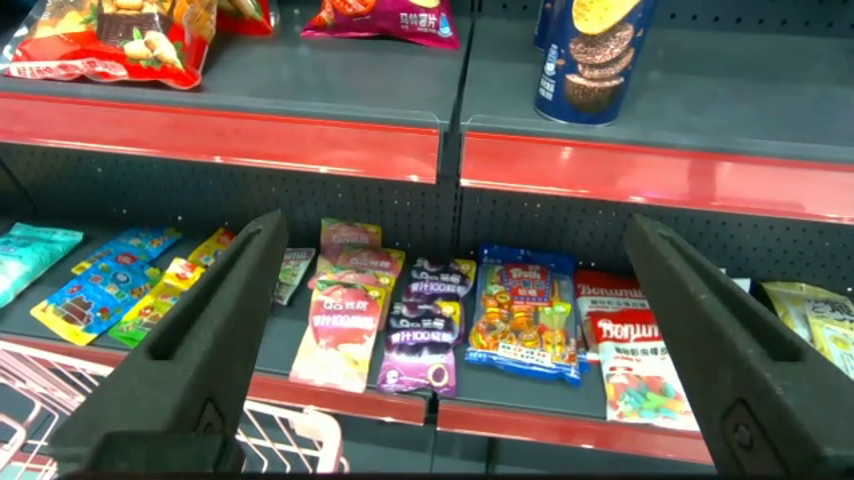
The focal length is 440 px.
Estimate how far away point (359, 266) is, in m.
0.73
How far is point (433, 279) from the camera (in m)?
0.72
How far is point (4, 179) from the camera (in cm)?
83.3
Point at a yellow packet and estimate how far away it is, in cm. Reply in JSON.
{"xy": [147, 314], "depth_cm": 67.7}
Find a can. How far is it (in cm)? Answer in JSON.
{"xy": [597, 32], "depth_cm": 28.6}
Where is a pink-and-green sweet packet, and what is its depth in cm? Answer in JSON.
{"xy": [416, 20], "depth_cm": 43.9}
